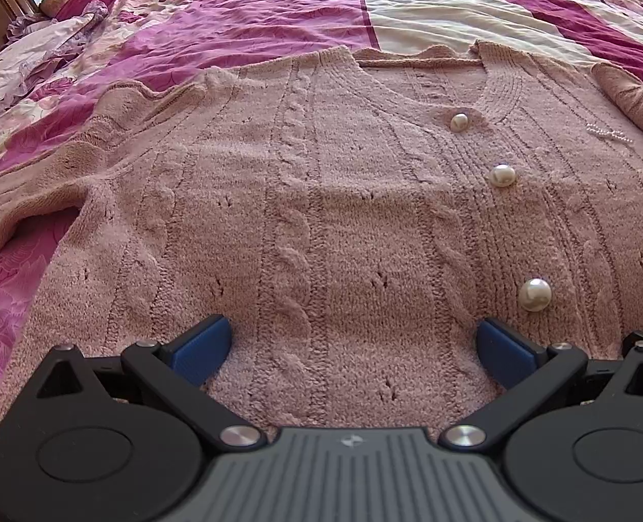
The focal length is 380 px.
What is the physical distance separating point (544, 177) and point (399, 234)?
9.1cm

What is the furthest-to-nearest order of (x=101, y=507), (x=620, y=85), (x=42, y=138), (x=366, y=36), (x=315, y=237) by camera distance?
(x=366, y=36)
(x=42, y=138)
(x=620, y=85)
(x=315, y=237)
(x=101, y=507)

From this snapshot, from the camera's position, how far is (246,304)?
0.500 feet

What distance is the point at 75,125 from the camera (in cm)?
33.4

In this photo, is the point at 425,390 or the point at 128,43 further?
the point at 128,43

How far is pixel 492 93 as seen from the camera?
0.843ft

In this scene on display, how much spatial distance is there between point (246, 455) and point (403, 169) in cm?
17.1

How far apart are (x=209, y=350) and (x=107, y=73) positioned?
0.548 meters

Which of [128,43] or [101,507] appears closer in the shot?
[101,507]

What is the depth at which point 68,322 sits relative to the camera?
145 millimetres

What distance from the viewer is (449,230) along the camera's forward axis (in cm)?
16.5

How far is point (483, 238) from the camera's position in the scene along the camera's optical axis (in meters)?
0.159

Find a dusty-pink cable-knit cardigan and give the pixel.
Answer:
[354,219]

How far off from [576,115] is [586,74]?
4.28 inches

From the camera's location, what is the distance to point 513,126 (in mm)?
216

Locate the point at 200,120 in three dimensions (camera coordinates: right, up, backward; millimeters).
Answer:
(-92, 103, -263)

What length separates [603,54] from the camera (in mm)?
335

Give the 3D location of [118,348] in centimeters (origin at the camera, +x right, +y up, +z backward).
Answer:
(-8.4, -3.7, -14.0)
